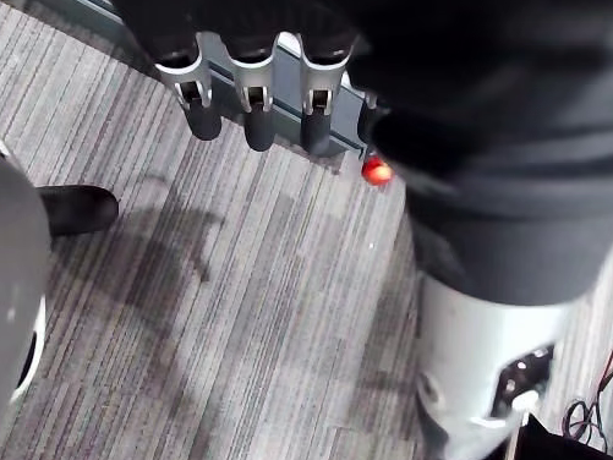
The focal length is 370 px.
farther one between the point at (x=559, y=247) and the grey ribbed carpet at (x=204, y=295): the grey ribbed carpet at (x=204, y=295)
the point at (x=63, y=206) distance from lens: 47 centimeters
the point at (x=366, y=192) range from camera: 72 centimeters
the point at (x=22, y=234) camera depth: 13 centimeters
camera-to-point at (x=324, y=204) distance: 68 centimeters
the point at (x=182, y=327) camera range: 57 centimeters
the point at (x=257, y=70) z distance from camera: 14 centimeters
